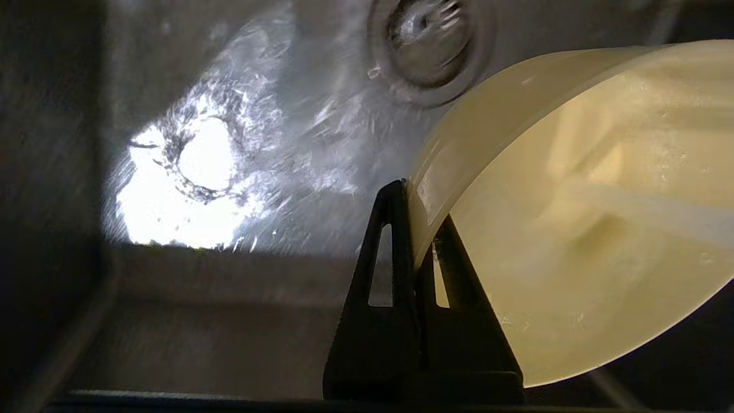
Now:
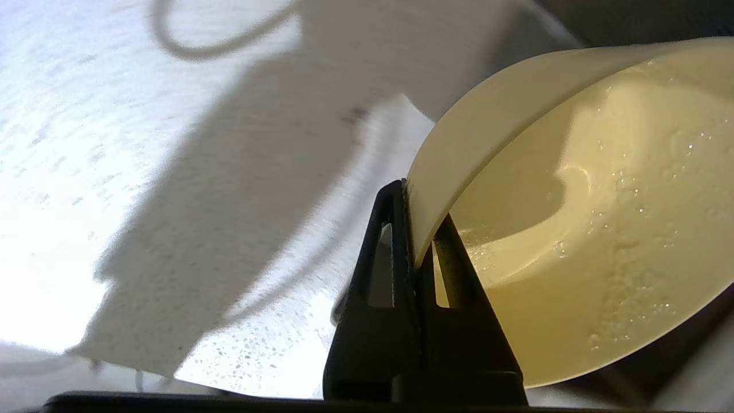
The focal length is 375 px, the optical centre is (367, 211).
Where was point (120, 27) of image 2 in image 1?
out of view
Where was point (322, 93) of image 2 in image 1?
out of view
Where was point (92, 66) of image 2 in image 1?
out of view
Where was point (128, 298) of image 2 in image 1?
out of view
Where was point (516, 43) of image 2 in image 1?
out of view
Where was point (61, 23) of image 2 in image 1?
out of view
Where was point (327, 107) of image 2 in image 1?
out of view
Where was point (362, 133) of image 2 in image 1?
out of view
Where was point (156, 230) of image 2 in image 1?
out of view
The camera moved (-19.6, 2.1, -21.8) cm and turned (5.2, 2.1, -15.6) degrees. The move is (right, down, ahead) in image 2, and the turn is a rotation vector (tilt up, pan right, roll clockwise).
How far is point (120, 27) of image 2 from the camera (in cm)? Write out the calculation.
Match in image 1: out of view, so can't triangulate
Depth ≈ 21.9 cm
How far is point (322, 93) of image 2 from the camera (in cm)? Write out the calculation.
Match in image 1: out of view, so can't triangulate
Depth ≈ 26.2 cm
